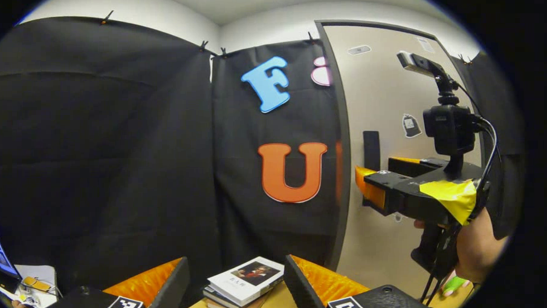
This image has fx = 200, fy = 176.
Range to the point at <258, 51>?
Looks like 39.3 inches.
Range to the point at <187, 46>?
Looks like 32.5 inches.
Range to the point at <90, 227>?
Looks like 14.9 inches.
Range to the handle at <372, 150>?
Looks like 12.0 inches.
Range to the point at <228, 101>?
Looks like 38.4 inches.
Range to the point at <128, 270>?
Looks like 17.6 inches.
